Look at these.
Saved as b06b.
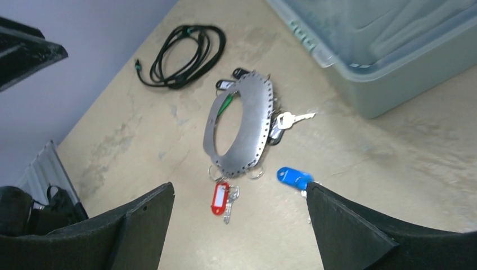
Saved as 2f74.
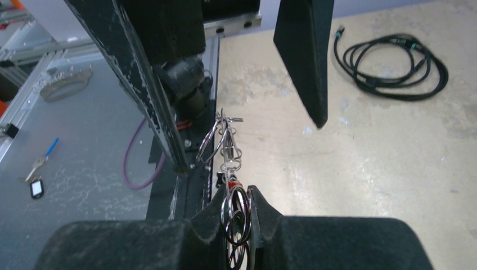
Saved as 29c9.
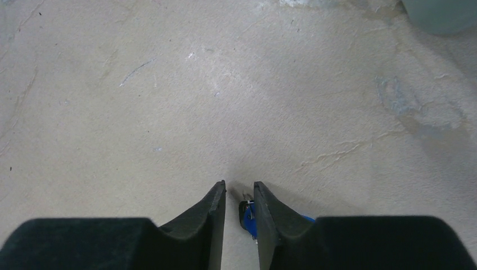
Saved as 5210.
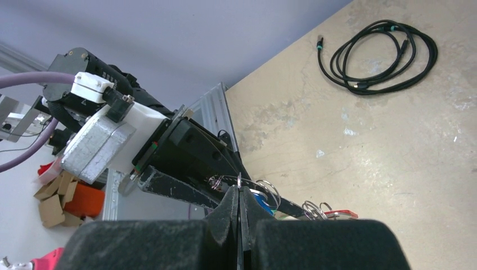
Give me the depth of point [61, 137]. That's 147.6 centimeters.
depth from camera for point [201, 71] 71.8 centimeters from the camera.
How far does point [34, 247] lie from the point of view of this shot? Approximately 203.7 centimeters.
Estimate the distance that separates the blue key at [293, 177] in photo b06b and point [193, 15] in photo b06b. Close to 50.0 centimeters.
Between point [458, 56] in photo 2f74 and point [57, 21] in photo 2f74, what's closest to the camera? Point [458, 56] in photo 2f74, by the look of it.
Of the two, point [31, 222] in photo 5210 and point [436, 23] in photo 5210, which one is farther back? Point [31, 222] in photo 5210 is the more distant one.
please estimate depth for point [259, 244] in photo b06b Point [259, 244] in photo b06b sits about 30.2 centimeters away.
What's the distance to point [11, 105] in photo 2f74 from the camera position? 66.8 centimeters.
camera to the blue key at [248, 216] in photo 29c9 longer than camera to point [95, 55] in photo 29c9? No.
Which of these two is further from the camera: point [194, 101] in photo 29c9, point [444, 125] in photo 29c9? Probably point [194, 101] in photo 29c9.
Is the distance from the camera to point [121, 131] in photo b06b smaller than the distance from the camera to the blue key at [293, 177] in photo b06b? No.
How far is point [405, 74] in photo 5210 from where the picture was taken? Roughly 46.2 centimeters from the viewpoint.
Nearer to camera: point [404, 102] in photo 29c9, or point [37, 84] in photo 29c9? Closer: point [404, 102] in photo 29c9
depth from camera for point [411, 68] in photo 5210 45.9 centimeters, roughly.
